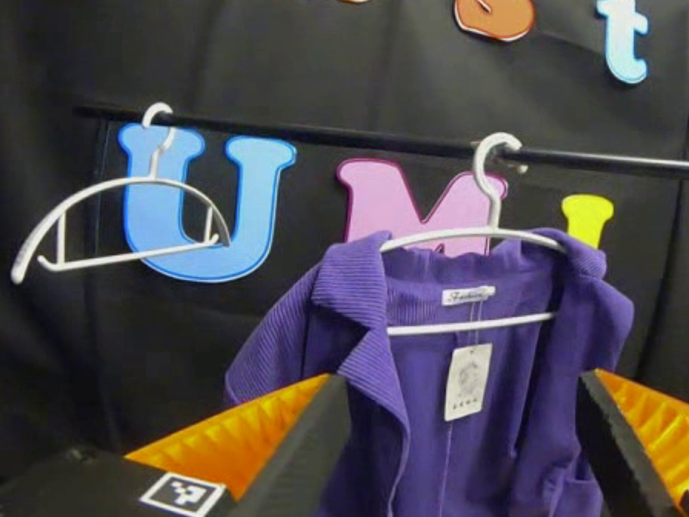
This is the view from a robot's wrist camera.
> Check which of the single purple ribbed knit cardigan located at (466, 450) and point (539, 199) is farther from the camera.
point (539, 199)
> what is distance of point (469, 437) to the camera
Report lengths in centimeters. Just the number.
48.0
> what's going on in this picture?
a purple ribbed garment with a tag hangs on a white hanger from a dark rod next to an empty white hanger, with colorful letters on a black backdrop behind and gripper fingers with orange parts in front.
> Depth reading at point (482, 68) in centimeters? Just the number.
95.1
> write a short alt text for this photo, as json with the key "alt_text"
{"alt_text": "robot gripper facing a purple top on a white hanger, with an empty hanger beside it and colorful letters on a black backdrop"}
